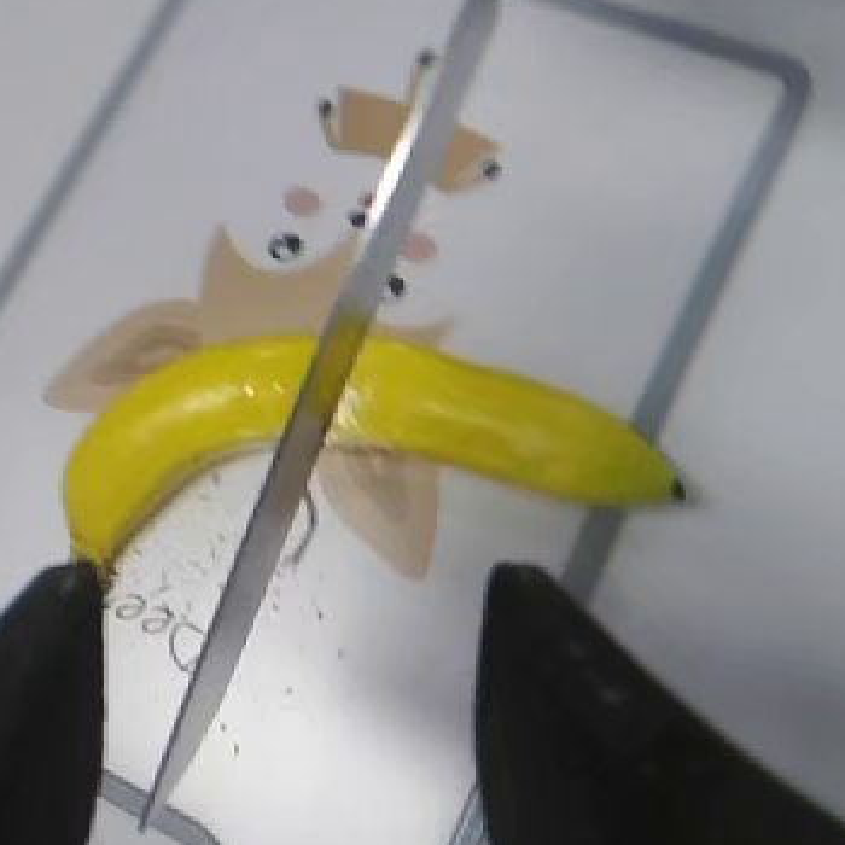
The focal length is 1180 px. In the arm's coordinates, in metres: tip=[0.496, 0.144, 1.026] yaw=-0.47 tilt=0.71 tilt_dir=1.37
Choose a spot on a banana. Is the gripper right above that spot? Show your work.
Banana: pixel (503, 428)
Where the gripper would land: (466, 714)
Error right in the image: about 0.016 m
Error up in the image: about 0.081 m
Image right, in the arm's axes = (cos(yaw), sin(yaw)) = (cos(-0.47), sin(-0.47)) = (0.892, -0.453)
Image up, in the arm's axes = (-sin(yaw), cos(yaw)) = (0.453, 0.892)
Move = error right * image right + error up * image up = 0.016 * (0.892, -0.453) + 0.081 * (0.453, 0.892) = (0.051, 0.065) m
New position = tip + move = (0.496, 0.144) + (0.051, 0.065) = (0.547, 0.209) m
Distance to move = sqrt(0.051^2 + 0.065^2) = 0.083 m
Lined up (within 0.02 m)? 0.083 >= 0.02, so no
